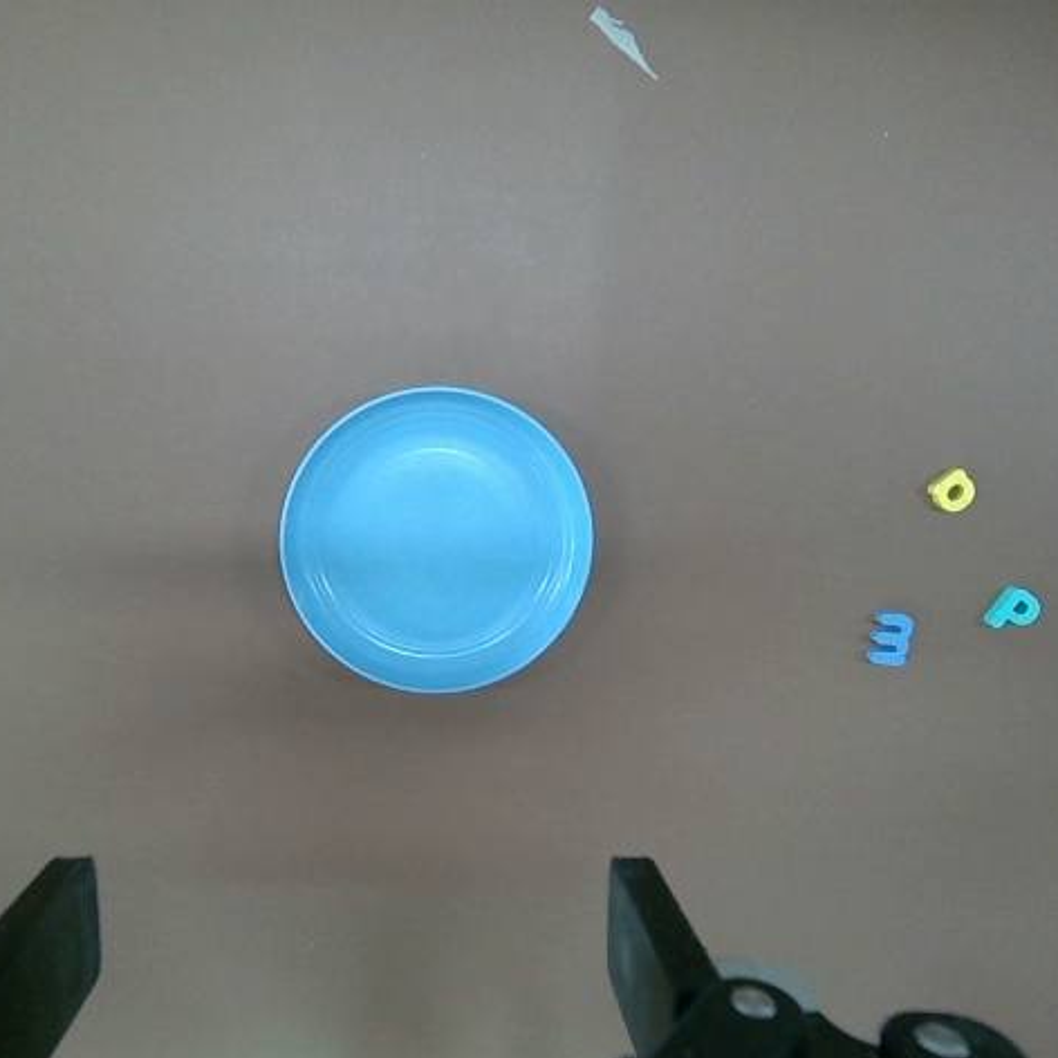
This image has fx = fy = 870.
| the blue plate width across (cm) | 19.6 |
